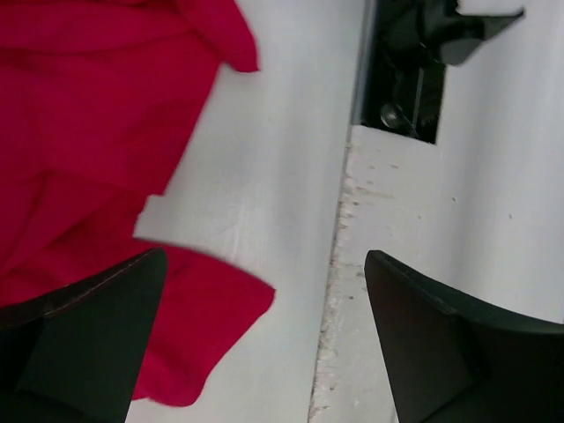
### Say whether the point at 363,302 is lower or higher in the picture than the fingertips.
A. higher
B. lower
B. lower

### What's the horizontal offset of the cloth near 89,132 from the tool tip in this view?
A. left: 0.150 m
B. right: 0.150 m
A. left: 0.150 m

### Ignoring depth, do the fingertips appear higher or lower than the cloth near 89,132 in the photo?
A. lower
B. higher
A. lower

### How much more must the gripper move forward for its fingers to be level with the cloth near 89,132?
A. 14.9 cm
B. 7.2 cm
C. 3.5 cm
A. 14.9 cm

